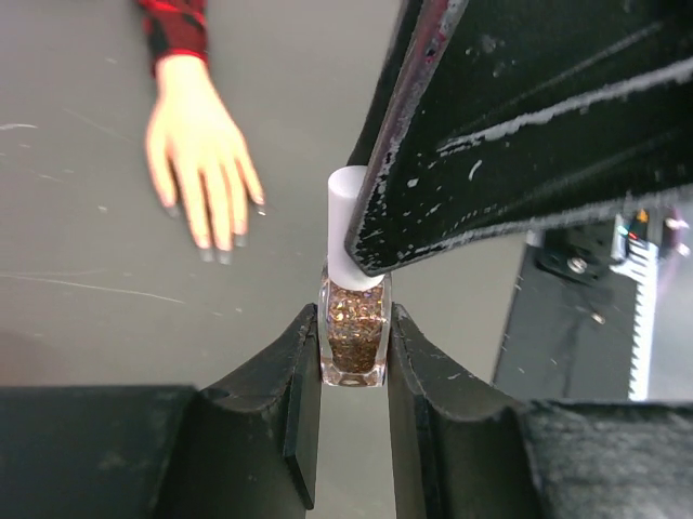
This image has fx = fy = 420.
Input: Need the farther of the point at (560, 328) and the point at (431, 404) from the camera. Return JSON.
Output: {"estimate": "point at (560, 328)"}
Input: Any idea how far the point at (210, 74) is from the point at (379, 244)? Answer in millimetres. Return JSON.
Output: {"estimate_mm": 440}
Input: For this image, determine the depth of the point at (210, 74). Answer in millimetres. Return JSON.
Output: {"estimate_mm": 457}
